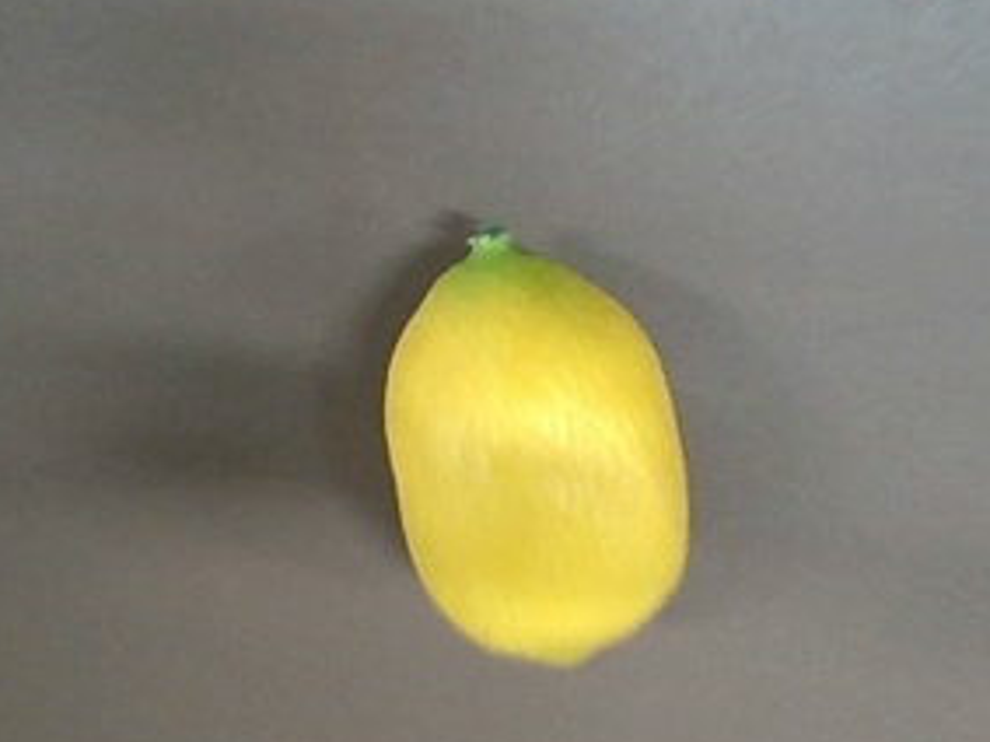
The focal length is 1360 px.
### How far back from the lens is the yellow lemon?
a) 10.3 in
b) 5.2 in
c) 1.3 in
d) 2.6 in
a

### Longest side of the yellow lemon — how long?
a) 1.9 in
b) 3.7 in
b

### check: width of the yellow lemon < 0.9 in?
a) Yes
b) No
b

